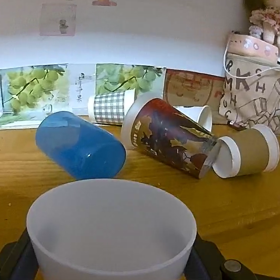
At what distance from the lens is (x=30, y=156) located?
0.31 m

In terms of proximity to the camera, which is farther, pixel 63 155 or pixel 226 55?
pixel 226 55

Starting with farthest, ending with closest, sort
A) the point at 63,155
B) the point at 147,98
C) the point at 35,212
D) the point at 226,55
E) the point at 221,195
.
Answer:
1. the point at 226,55
2. the point at 147,98
3. the point at 221,195
4. the point at 63,155
5. the point at 35,212

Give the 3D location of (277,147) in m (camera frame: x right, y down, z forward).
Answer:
(0.193, 0.006, 0.287)

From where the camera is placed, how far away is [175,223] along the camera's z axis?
0.10m

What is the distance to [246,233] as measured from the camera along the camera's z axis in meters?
0.21

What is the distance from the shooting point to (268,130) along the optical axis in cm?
29.8

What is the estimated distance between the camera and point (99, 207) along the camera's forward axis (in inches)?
4.27

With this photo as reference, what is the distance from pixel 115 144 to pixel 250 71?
0.38 metres

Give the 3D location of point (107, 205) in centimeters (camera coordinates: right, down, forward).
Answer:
(-1.5, 3.1, 10.9)

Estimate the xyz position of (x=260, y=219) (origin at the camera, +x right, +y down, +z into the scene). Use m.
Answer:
(0.139, 0.085, 0.230)

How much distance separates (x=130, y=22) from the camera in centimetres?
46.7

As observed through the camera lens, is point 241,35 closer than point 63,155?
No

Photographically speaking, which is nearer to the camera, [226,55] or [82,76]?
[82,76]

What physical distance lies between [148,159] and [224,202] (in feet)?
0.40

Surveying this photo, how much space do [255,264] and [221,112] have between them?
0.47 meters

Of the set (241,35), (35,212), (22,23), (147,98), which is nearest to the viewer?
(35,212)

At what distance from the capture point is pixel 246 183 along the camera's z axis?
29.7 centimetres

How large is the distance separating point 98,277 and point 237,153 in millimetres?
254

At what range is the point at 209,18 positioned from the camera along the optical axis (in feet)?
1.66

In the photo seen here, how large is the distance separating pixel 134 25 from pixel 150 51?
0.225ft

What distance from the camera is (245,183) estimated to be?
0.30m

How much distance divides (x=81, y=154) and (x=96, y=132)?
0.04 metres
